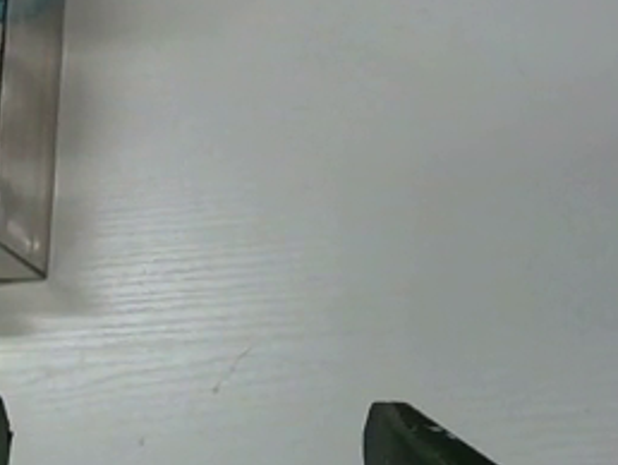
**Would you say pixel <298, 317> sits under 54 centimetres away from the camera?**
Yes.

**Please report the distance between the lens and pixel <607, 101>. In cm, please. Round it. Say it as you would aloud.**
Thirty-eight centimetres.

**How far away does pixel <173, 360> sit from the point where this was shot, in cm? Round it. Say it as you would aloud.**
Thirty-seven centimetres.

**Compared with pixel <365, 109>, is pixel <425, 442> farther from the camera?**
No.

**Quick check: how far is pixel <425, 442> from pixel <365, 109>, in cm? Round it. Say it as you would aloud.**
Twenty-eight centimetres.

